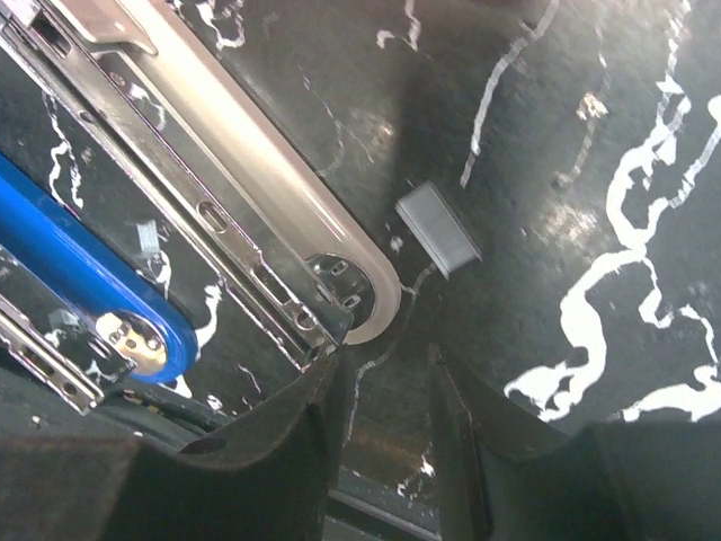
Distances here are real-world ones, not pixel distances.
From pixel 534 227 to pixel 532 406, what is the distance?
0.07 m

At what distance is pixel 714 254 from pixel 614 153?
0.138 ft

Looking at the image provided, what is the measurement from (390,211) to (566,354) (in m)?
0.07

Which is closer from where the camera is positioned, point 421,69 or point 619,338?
point 421,69

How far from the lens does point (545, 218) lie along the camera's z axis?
0.14 metres

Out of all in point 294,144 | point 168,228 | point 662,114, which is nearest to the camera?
point 662,114

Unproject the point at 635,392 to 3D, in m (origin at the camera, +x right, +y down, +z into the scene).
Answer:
(0.092, 0.041, 0.156)

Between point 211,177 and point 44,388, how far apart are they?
0.15m

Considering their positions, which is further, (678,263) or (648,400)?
(648,400)

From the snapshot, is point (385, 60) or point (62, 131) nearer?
point (385, 60)

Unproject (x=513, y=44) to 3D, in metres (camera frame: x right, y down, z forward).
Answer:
(0.038, -0.057, 0.120)

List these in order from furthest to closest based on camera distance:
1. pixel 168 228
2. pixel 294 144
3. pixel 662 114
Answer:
pixel 168 228 > pixel 294 144 > pixel 662 114

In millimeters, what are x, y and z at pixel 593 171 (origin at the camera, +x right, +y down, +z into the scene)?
(63, -27, 129)

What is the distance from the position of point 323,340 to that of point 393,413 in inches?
1.57

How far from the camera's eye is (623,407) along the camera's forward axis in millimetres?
159

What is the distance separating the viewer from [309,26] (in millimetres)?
130

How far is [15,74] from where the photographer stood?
0.16 metres

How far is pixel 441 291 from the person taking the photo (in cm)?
15.6

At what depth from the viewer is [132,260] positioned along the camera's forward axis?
0.588 feet

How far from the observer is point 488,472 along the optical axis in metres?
0.07

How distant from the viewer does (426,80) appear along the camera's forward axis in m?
0.13

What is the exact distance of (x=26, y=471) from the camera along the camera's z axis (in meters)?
0.04

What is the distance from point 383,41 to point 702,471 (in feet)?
0.39
